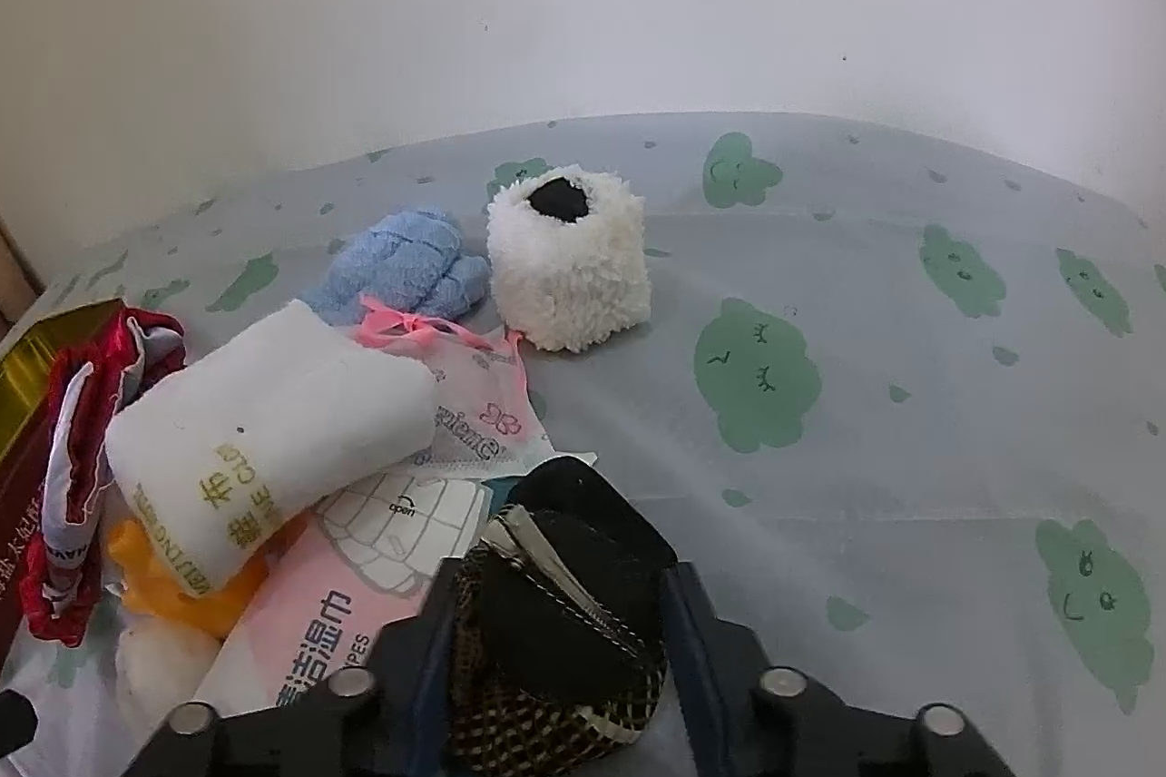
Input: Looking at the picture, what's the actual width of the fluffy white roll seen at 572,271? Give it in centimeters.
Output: Approx. 5.7 cm
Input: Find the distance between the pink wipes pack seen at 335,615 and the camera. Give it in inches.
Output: Approx. 4.6 in
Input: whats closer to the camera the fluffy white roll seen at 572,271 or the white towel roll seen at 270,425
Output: The white towel roll
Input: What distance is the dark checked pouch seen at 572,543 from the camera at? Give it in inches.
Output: Approx. 4.1 in
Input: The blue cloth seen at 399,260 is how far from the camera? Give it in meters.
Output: Approx. 0.218 m
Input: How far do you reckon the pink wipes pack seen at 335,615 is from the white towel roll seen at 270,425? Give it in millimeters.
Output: Approx. 47 mm
